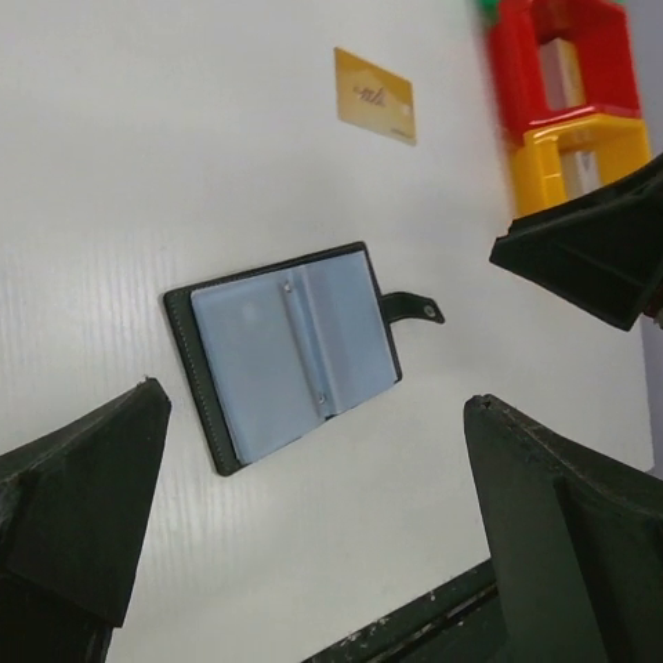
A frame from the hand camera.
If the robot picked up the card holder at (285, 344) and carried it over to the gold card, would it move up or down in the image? Up.
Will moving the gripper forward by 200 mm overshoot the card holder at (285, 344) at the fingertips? Yes.
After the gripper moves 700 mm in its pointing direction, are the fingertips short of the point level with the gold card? No.
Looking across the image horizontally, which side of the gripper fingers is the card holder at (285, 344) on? Left.
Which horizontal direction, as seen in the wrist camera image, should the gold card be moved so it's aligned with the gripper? Left.
